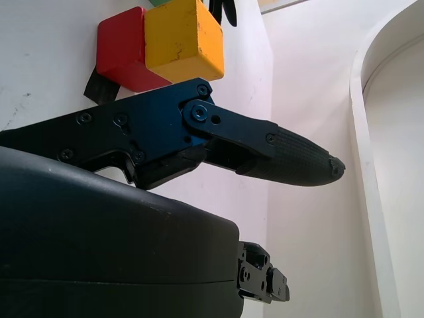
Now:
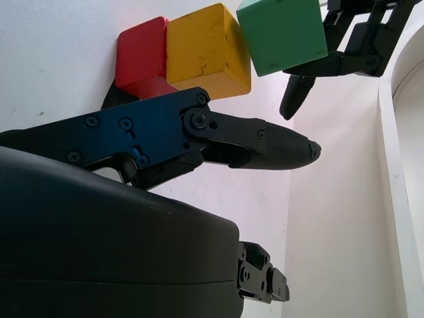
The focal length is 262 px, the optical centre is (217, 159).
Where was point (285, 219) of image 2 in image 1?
[266, 208]
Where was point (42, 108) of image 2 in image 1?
[28, 91]
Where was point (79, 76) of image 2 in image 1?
[62, 61]
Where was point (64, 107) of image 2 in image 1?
[48, 90]
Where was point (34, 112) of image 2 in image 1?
[20, 94]
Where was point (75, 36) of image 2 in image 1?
[56, 24]
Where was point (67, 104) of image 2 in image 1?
[51, 87]
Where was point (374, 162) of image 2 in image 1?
[348, 152]
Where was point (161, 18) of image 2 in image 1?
[139, 8]
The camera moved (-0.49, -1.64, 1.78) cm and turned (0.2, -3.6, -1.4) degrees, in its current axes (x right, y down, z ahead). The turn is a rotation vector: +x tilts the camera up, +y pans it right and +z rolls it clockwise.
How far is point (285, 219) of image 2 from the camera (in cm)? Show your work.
Same point in image 1: (266, 208)
Lens distortion: small
With the camera's turn undone = (266, 208) rotated by (-0.2, 3.6, 1.4) degrees = (282, 211)
Shift in y = 211 - 219 = -8 px, too small to triangulate
Depth by eye: about 60.0 cm
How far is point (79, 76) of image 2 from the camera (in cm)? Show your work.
Same point in image 1: (62, 61)
Lens distortion: small
With the camera's turn undone = (62, 61) rotated by (-0.2, 3.6, 1.4) degrees = (86, 62)
Shift in y = 62 - 76 = -14 px
Pixels from centre = 62 - 159 = -97 px
Depth = (focal length * move down - pixels from centre * move ahead) / shift = (262 * (-1.64) - (-97) * 1.78) / (-14) = (-429.68 - (-172.66)) / (-14) = -257.02 / (-14) = 18.4 cm
